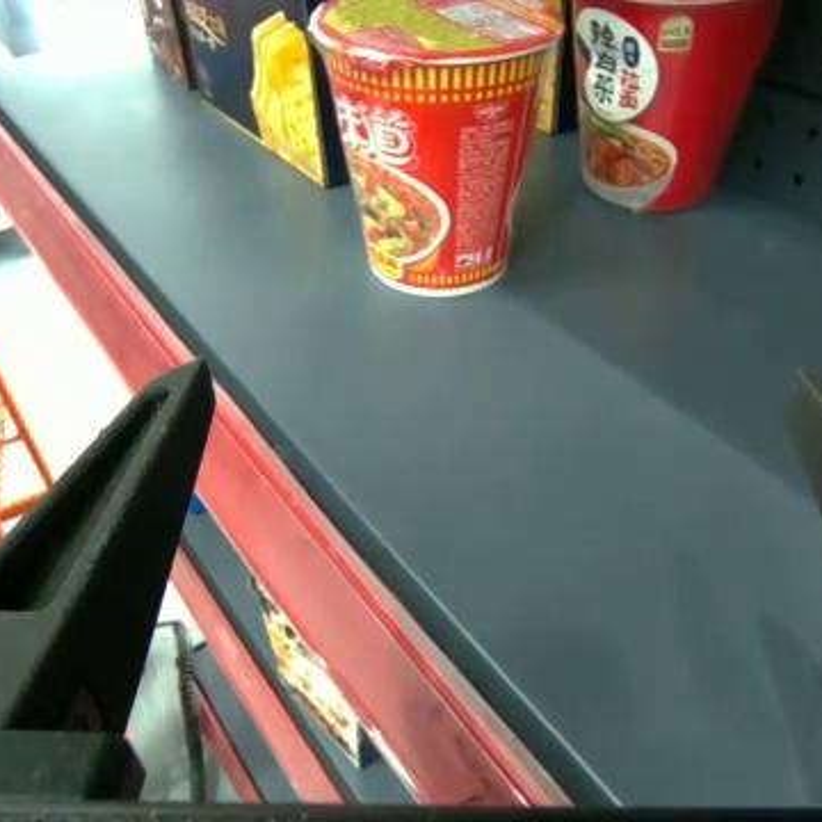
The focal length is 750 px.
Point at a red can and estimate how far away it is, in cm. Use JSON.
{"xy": [670, 53], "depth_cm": 33.9}
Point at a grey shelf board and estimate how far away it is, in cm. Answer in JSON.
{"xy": [524, 430], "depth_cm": 28.4}
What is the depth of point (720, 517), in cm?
25.3
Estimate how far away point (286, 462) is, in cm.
28.6
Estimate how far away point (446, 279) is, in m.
0.339
